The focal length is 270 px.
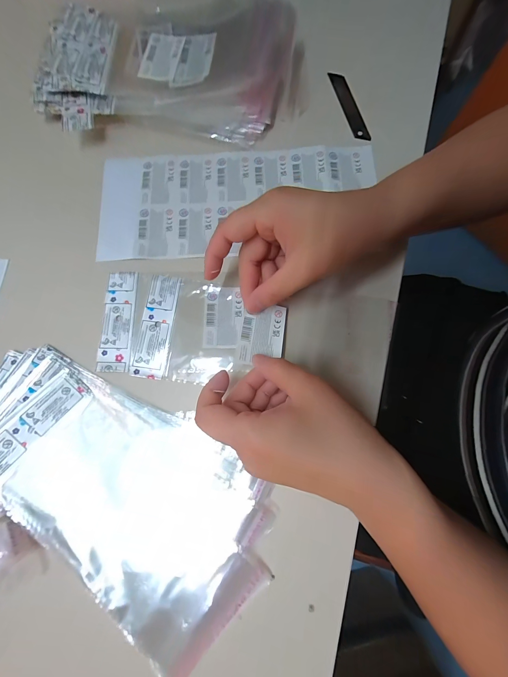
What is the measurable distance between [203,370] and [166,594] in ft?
0.56

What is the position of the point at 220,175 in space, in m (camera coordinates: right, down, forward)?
(-0.036, -0.176, 0.292)

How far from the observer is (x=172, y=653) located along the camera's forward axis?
0.19 metres

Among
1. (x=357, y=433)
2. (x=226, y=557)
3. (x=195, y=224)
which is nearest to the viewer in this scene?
(x=357, y=433)

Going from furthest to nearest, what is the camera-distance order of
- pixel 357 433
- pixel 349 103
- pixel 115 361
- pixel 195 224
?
1. pixel 349 103
2. pixel 195 224
3. pixel 115 361
4. pixel 357 433

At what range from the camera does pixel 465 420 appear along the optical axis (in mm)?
299

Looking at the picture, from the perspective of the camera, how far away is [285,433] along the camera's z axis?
161 millimetres

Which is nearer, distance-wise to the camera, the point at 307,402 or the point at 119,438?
the point at 307,402

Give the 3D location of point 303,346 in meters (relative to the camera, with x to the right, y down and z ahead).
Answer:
(0.046, 0.007, 0.252)

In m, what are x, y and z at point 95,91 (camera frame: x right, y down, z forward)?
(-0.168, -0.262, 0.287)

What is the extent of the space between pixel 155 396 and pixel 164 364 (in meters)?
0.03

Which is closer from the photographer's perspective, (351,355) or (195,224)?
(351,355)

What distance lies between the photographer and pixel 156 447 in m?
0.23

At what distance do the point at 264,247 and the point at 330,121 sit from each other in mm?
206

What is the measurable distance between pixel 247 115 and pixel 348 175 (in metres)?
0.13

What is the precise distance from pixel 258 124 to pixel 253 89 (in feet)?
0.11

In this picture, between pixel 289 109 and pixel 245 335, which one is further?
pixel 289 109

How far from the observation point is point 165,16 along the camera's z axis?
12.51 inches

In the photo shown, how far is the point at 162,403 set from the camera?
0.24 meters

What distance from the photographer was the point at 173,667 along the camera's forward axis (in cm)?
19.0

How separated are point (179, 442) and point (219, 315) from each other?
119mm

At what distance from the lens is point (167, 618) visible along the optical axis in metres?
0.20

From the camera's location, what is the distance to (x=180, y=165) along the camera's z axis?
29.6 centimetres
